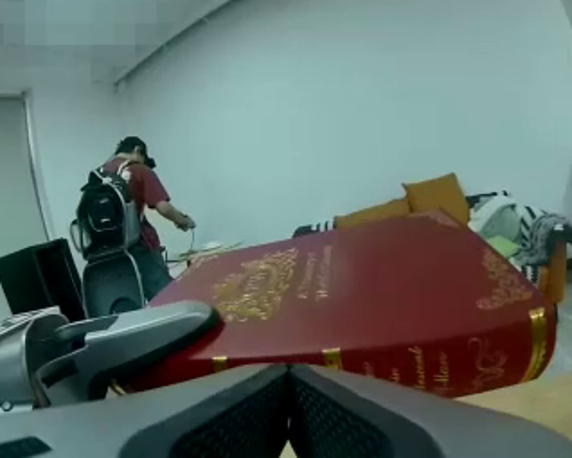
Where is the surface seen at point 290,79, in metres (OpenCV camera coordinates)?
(0.031, -1.189, 2.026)

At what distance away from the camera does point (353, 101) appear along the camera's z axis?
1.86m

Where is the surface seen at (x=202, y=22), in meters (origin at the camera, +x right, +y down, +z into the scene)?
(-0.813, -1.994, 2.231)

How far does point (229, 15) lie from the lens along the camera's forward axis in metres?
2.12

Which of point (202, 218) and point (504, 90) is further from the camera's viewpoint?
point (202, 218)

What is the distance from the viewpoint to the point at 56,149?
7.010 ft

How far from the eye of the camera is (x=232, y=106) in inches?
89.37

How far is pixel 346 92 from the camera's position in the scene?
187.2 centimetres

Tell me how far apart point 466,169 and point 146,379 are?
2.01 meters

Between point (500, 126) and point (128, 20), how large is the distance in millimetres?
3246

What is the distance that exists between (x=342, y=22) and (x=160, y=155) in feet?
6.91

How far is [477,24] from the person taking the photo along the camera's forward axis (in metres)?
1.37

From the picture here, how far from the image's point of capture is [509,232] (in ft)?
3.99

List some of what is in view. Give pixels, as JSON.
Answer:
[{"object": "book", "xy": [384, 295]}, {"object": "person", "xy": [135, 218]}]

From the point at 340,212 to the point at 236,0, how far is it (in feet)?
7.03

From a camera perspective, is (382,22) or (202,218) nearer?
(382,22)

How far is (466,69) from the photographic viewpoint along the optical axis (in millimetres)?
1478
